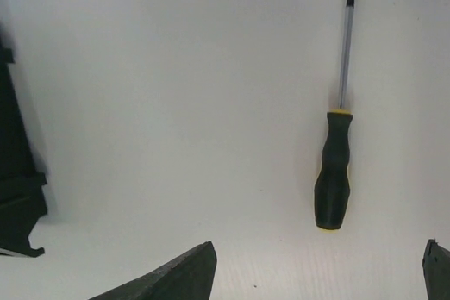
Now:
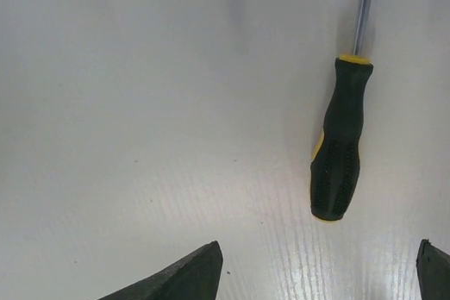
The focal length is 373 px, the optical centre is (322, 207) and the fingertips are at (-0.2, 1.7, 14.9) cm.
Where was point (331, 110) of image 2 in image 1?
[325, 148]
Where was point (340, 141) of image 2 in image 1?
[333, 166]
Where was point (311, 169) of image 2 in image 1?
[314, 192]
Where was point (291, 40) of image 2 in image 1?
[297, 104]
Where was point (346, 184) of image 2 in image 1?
[340, 198]
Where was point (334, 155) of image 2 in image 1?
[329, 176]
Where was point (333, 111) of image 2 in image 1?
[326, 148]
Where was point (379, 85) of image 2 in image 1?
[362, 135]
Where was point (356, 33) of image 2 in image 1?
[340, 94]
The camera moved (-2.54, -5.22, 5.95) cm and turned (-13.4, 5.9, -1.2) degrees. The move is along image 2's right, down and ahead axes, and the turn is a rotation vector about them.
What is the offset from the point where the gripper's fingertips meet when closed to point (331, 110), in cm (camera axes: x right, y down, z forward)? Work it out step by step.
In image 1: (325, 148)
Lens distortion: small
Corrected for the turn = (325, 148) rotated by (13.4, -5.9, 1.2) degrees = (287, 52)
Parallax in y = 52 - 110 = -58 px
Pixels from centre = 52 - 207 = -155 px
Depth = (focal length * move down - pixels from centre * move ahead) / parallax = (373 * (-5.22) - (-155) * 5.95) / (-58) = (-1947.06 - (-922.25)) / (-58) = -1024.81 / (-58) = 17.7 cm
Right of the camera = (x - centre x) * depth / focal length = (331 - 322) * 17.7 / 373 = 0.4 cm
Down from the camera = (y - centre y) * depth / focal length = (110 - 207) * 17.7 / 373 = -4.6 cm
Offset = (right, down, depth) - fingertips = (0.4, -4.6, 17.7) - (-0.2, 1.7, 14.9) = (0.6, -6.3, 2.8) cm
Is that point where the fingertips would close? no
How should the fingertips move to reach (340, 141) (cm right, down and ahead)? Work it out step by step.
In image 1: (333, 166)
Lens distortion: small
Corrected for the turn = (333, 166) rotated by (13.4, -5.9, 1.2) degrees = (296, 73)
Parallax in y = 73 - 141 = -68 px
Pixels from centre = 73 - 207 = -134 px
Depth = (focal length * move down - pixels from centre * move ahead) / parallax = (373 * (-5.22) - (-134) * 5.95) / (-68) = (-1947.06 - (-797.3)) / (-68) = -1149.76 / (-68) = 16.9 cm
Right of the camera = (x - centre x) * depth / focal length = (340 - 322) * 16.9 / 373 = 0.8 cm
Down from the camera = (y - centre y) * depth / focal length = (141 - 207) * 16.9 / 373 = -3.0 cm
Offset = (right, down, depth) - fingertips = (0.8, -3.0, 16.9) - (-0.2, 1.7, 14.9) = (1.0, -4.7, 2.0) cm
Is that point where the fingertips would close? no
